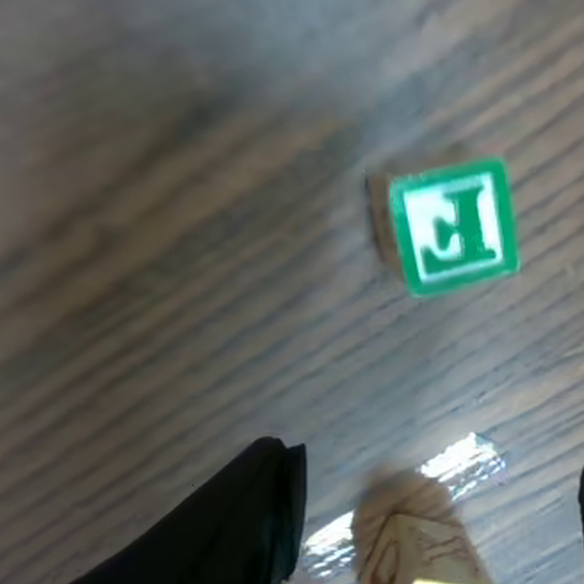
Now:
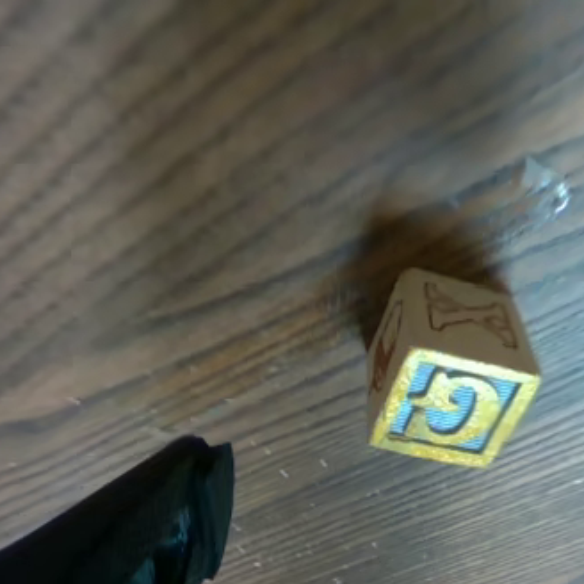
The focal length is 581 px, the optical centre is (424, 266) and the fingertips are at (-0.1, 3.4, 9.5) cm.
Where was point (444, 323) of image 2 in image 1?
[430, 557]
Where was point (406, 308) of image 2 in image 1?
[401, 548]
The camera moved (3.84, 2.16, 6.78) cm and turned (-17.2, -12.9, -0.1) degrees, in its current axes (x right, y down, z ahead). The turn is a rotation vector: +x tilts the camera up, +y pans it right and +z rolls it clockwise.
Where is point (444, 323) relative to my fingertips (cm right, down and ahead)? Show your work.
In image 1: (430, 557)
Lens distortion: small
Corrected for the turn = (430, 557) rotated by (17.2, 12.9, 0.1) degrees = (557, 366)
Disparity in x = 557 − 444 = 113 px
Pixels from centre = 557 − 424 = 133 px
Depth = (focal length × move right − pixels from centre × move ahead) / disparity = (581 × 3.84 − 133 × 6.78) / 113 = (2231.04 − 901.74) / 113 = 1329.3 / 113 = 11.8 cm
Right of the camera = (x − centre x) × depth / focal length = (444 − 424) × 11.8 / 581 = 0.4 cm
Down from the camera = (y − centre y) × depth / focal length = (323 − 266) × 11.8 / 581 = 1.2 cm
Offset = (right, down, depth) − fingertips = (0.4, 1.2, 11.8) − (-0.1, 3.4, 9.5) = (0.5, -2.2, 2.3) cm
If I closed now, would that point be between the fingertips? no
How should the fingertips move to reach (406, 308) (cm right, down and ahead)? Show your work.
In image 1: (401, 548)
Lens distortion: small
Corrected for the turn = (401, 548) rotated by (17.2, 12.9, 0.1) degrees = (530, 357)
Disparity in x = 530 − 406 = 124 px
Pixels from centre = 530 − 424 = 106 px
Depth = (focal length × move right − pixels from centre × move ahead) / disparity = (581 × 3.84 − 106 × 6.78) / 124 = (2231.04 − 718.68) / 124 = 1512.36 / 124 = 12.2 cm
Right of the camera = (x − centre x) × depth / focal length = (406 − 424) × 12.2 / 581 = -0.4 cm
Down from the camera = (y − centre y) × depth / focal length = (308 − 266) × 12.2 / 581 = 0.9 cm
Offset = (right, down, depth) − fingertips = (-0.4, 0.9, 12.2) − (-0.1, 3.4, 9.5) = (-0.3, -2.5, 2.7) cm
If I closed now, would that point be between the fingertips? no
